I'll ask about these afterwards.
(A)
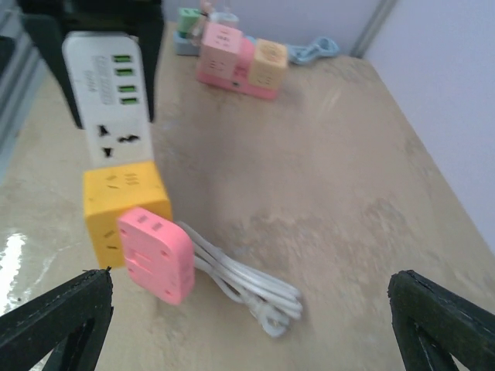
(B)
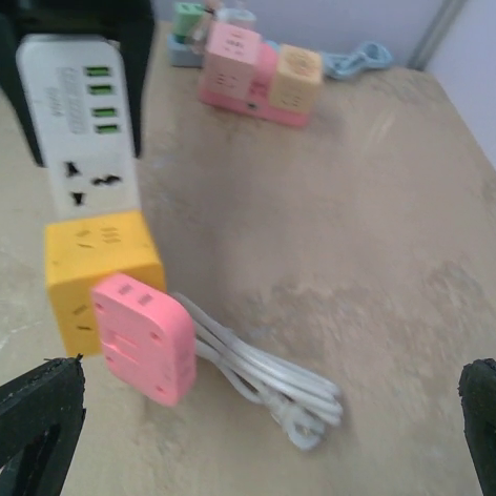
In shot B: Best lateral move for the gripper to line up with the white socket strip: left.
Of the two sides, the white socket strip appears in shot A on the left.
